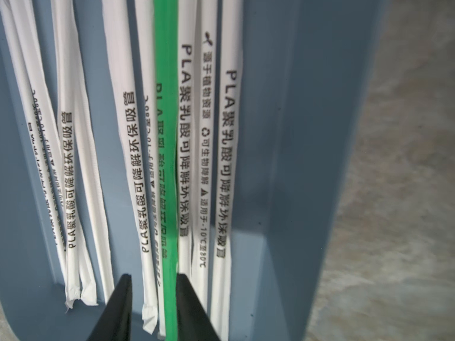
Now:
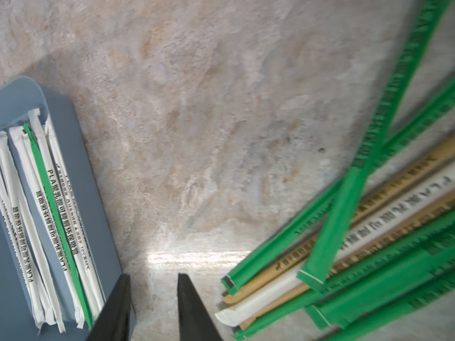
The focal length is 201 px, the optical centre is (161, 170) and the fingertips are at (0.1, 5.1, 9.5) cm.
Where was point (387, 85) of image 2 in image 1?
out of view
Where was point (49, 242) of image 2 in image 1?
[125, 199]
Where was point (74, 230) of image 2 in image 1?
[197, 195]
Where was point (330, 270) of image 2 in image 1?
out of view
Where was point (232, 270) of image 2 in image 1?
out of view
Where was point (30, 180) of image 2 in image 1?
[116, 61]
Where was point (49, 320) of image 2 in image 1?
[87, 299]
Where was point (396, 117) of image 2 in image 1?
out of view
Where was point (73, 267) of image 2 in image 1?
[172, 256]
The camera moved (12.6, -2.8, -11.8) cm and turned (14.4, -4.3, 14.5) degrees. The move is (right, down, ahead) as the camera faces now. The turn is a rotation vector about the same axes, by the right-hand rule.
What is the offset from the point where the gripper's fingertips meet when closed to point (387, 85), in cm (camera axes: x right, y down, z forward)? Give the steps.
Match in image 1: out of view, so can't triangulate
Depth by eye ~ 11.7 cm
Right of the camera ~ 13.3 cm
Down from the camera ~ -4.7 cm
From the fingertips = (right, down, depth) - fingertips = (13.3, -4.7, 11.7) - (0.1, 5.1, 9.5) = (13.2, -9.8, 2.2) cm
Would closing now pinch that exact spot? no
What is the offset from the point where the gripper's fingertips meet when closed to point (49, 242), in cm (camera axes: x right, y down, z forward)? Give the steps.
Match in image 1: (125, 199)
Lens distortion: small
Corrected for the turn = (125, 199) rotated by (-14.4, 4.3, -14.5) degrees = (154, 260)
Parallax in x = 154 - 49 = 105 px
Pixels from centre = 154 - 161 = -7 px
Depth = (focal length * move right - pixels from centre * move ahead) / parallax = (201 * 12.6 - (-7) * (-11.8)) / 105 = (2532.6 - 82.6) / 105 = 2450 / 105 = 23.3 cm
Right of the camera ~ -13.0 cm
Down from the camera ~ 7.8 cm
From the fingertips = (right, down, depth) - fingertips = (-13.0, 7.8, 23.3) - (0.1, 5.1, 9.5) = (-13.1, 2.7, 13.8) cm
Would closing now pinch that exact spot? no
